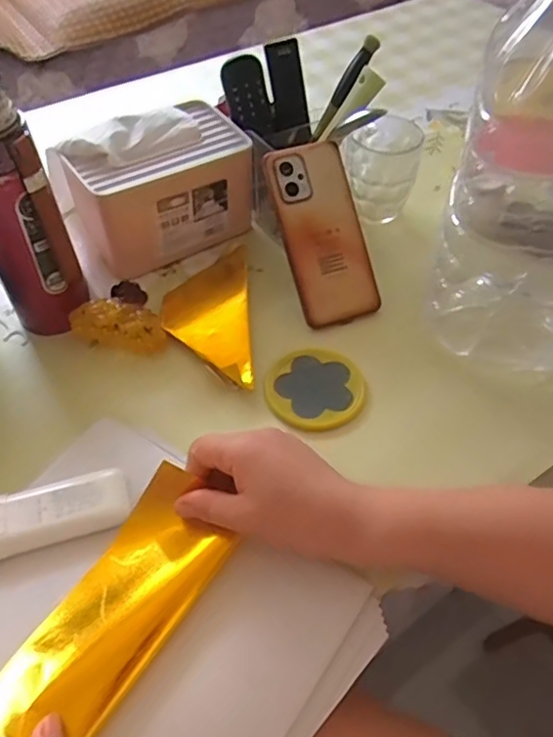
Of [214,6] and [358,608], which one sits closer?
[358,608]

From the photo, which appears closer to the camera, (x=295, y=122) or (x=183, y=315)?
(x=183, y=315)

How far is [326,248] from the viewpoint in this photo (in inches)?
21.43

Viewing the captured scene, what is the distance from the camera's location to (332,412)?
0.48m

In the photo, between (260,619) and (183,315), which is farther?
(183,315)

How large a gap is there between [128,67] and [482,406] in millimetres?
1128

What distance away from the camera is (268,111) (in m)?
0.61

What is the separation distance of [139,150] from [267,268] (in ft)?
0.55

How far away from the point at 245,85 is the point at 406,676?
0.88m

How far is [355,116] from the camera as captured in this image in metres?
0.56

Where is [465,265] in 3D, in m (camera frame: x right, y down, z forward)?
(0.192, -0.105, 0.598)

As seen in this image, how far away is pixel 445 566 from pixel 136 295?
34.7cm

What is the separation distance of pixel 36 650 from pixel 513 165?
57.8cm

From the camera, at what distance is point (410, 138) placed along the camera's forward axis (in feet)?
2.02

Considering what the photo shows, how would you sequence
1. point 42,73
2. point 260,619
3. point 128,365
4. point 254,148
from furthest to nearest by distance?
point 42,73
point 254,148
point 128,365
point 260,619

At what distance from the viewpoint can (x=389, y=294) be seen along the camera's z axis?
564mm

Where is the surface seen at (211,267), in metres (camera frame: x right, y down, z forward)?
(-0.068, -0.106, 0.617)

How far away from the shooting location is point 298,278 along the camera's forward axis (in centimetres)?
54.9

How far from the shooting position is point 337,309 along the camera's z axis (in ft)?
1.80

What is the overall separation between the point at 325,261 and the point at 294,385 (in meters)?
0.12

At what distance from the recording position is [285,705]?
356 millimetres

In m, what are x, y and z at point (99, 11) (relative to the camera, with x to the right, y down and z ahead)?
(-0.364, -0.732, 1.209)

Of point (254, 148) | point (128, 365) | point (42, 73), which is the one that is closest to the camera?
point (128, 365)
